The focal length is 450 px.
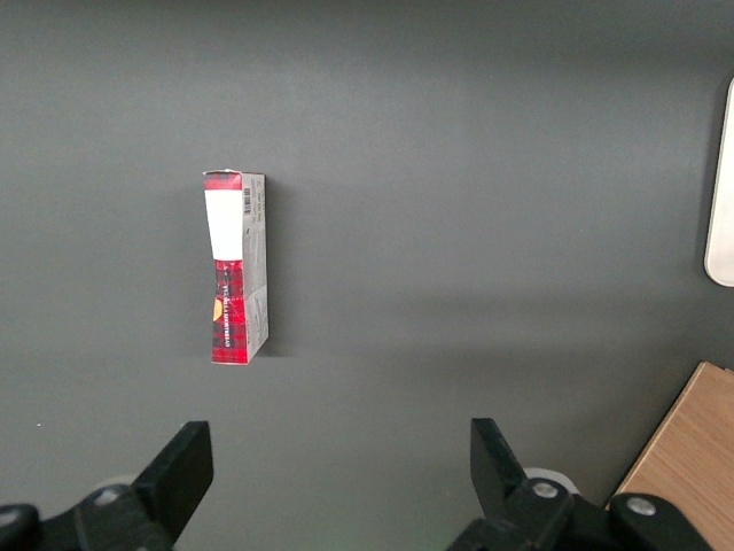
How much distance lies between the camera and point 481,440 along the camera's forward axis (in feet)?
0.409

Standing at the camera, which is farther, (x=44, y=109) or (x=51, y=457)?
(x=51, y=457)

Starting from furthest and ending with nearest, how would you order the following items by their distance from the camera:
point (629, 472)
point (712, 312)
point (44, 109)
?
point (629, 472), point (712, 312), point (44, 109)

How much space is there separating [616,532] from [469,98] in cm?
49.2

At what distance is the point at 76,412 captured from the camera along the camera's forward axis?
1.942 feet

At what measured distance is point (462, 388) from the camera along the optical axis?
0.586 m

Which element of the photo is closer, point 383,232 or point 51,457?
point 383,232

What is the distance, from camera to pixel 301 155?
1.698 ft

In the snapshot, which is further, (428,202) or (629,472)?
(629,472)

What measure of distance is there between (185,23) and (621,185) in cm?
53.2

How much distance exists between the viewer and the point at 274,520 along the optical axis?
0.632 m

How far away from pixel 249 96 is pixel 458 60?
23.9cm

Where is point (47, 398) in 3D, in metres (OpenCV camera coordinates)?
(-0.428, 0.156, 0.587)

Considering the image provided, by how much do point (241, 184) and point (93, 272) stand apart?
0.253 metres

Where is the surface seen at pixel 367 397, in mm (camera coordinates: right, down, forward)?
(-4, 154, 589)

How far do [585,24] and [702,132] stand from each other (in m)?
0.187

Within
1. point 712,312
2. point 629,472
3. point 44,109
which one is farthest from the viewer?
point 629,472

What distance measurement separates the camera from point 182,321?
1.846 ft

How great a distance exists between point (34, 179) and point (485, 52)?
1.780ft

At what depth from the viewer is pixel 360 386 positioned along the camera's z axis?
23.03 inches

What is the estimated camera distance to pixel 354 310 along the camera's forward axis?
0.562 meters

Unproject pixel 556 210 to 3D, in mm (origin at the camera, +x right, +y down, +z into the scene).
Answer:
(223, -85, 531)

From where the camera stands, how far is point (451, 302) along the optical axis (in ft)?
1.832
